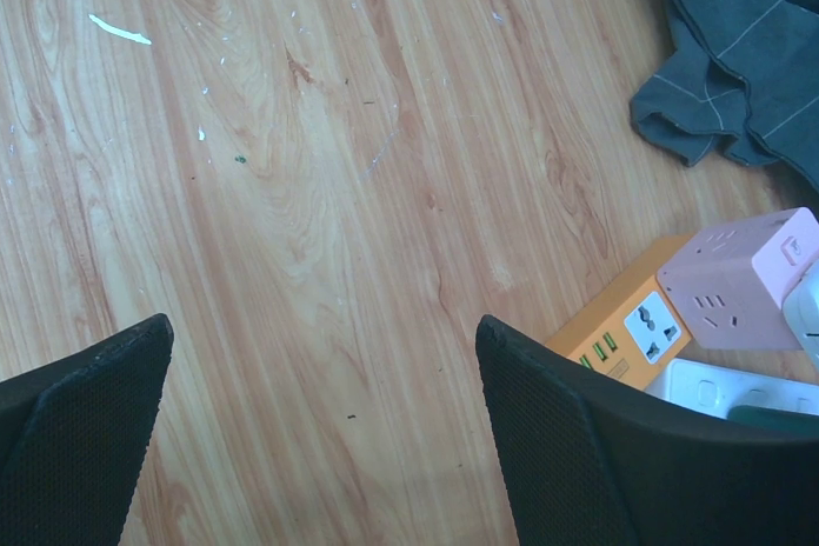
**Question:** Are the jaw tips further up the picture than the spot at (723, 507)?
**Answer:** yes

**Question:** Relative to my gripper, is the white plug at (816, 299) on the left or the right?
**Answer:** right

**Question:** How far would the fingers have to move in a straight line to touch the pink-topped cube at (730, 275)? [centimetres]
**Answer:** 25.0

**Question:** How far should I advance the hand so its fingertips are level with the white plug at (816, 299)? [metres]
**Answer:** 0.065

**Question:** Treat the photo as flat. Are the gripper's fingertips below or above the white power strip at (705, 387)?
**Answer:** above

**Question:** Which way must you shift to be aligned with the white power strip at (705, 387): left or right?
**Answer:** right

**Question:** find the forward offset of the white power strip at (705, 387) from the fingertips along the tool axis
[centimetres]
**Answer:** 6.2

